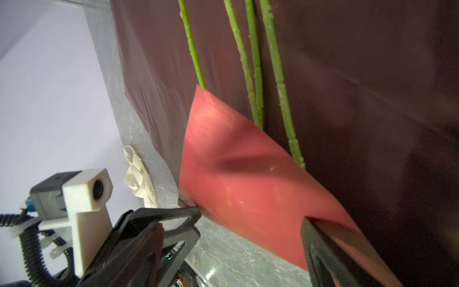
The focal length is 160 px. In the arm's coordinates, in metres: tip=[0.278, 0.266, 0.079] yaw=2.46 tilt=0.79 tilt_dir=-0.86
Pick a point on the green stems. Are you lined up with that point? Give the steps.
Green stems: at (248, 75)
Going straight down, the gripper lands at: (282, 182)
Gap right in the picture ≈ -0.034 m
Gap up in the picture ≈ 0.080 m
Picture right, in the arm's axes = (cos(yaw), sin(yaw)) = (cos(2.46), sin(2.46)) = (-0.777, 0.630)
Picture up, in the arm's axes = (-sin(yaw), cos(yaw)) = (-0.630, -0.777)
Move = gap right × picture right + gap up × picture up = -0.034 × (-0.777, 0.630) + 0.080 × (-0.630, -0.777) = (-0.024, -0.084) m
New position = tip + move = (0.278, 0.266) + (-0.024, -0.084) = (0.254, 0.182) m
Length of the move = √((-0.024)² + (-0.084)²) = 0.087 m
Lined up (within 0.02 m)? 0.087 ≥ 0.02, so no
